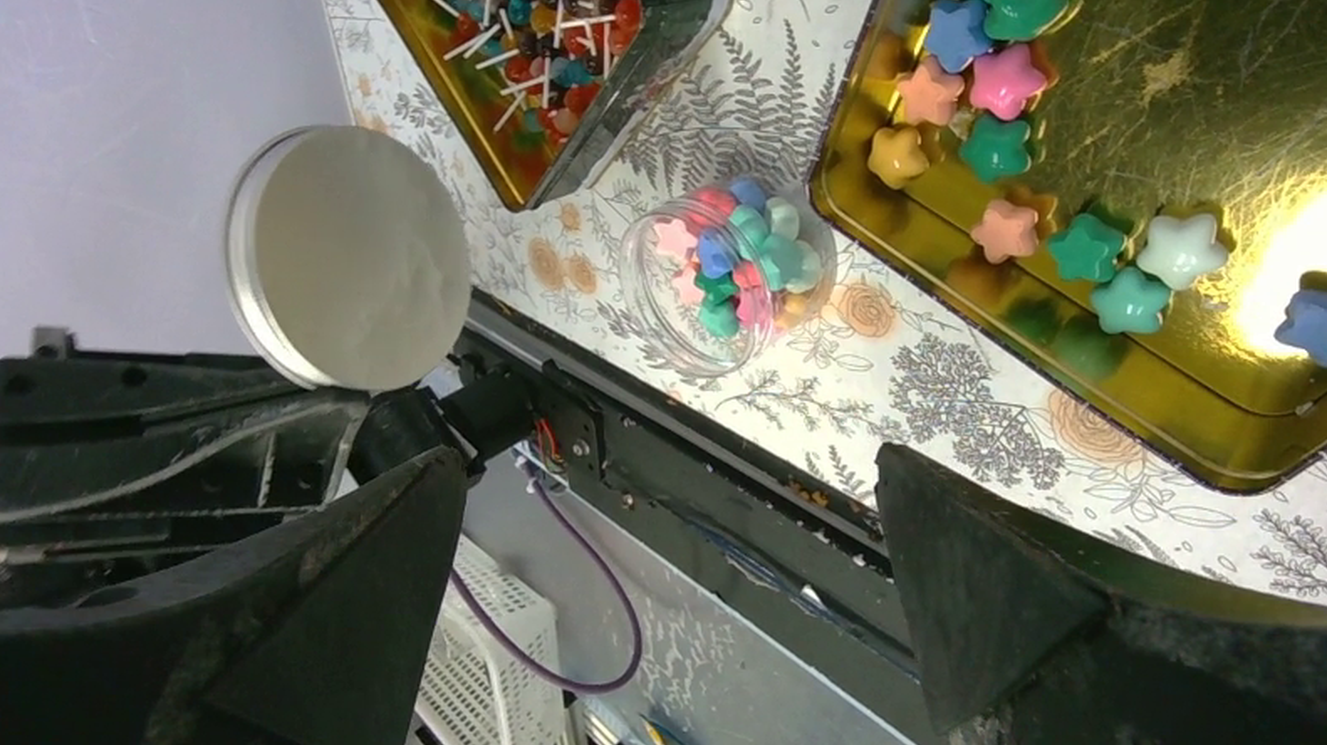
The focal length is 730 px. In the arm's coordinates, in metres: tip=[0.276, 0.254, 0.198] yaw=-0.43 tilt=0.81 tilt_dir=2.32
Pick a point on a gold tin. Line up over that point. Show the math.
Gold tin: at (1129, 396)
Spot straight below the gripper: (1019, 217)
Offset right in the image ~ 0.054 m
Offset up in the image ~ -0.038 m
Image right, in the arm's axes = (cos(yaw), sin(yaw)) = (cos(-0.43), sin(-0.43)) = (0.909, -0.417)
Image up, in the arm's axes = (-sin(yaw), cos(yaw)) = (0.417, 0.909)
Move = offset right * image right + offset up * image up = 0.054 * (0.909, -0.417) + (-0.038) * (0.417, 0.909) = (0.033, -0.057) m
New position = tip + move = (0.276, 0.254) + (0.033, -0.057) = (0.309, 0.197) m
Length of the move = sqrt(0.033**2 + (-0.057)**2) = 0.066 m
Lined up to begin with (within 0.02 m)? 0.066 >= 0.02, so no
